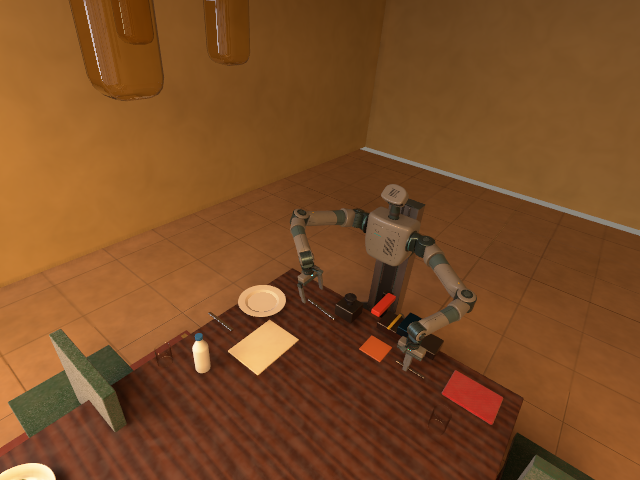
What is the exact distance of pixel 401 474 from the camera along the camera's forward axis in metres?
1.432

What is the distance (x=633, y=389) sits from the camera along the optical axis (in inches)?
110.03

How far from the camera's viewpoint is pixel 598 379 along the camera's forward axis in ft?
9.351

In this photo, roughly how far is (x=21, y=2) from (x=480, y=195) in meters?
5.635

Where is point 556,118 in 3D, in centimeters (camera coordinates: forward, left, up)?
(519.1, -334.0, 171.6)

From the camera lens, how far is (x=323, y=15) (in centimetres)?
501.7

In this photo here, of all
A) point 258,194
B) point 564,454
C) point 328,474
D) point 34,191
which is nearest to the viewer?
point 328,474

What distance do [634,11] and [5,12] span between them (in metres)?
6.258

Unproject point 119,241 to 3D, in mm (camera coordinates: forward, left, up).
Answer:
(3924, 2141, -16)

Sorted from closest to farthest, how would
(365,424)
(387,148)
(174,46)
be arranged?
(365,424)
(174,46)
(387,148)

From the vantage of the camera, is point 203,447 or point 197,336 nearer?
point 203,447

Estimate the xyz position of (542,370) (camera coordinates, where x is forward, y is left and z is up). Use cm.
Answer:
(288.4, -174.6, -102.4)

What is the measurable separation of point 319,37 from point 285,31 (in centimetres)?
69.9

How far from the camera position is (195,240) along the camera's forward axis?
4054 millimetres

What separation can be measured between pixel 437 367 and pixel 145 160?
3.417m

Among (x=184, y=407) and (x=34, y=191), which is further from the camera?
(x=34, y=191)

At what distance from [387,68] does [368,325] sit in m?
5.628

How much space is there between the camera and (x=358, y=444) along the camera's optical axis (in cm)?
151.9

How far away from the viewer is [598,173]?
202.09 inches

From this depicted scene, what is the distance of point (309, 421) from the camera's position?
158.7cm

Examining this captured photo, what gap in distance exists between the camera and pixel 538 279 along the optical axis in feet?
12.853

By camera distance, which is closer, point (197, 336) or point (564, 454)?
point (197, 336)

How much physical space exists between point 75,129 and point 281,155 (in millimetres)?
2747
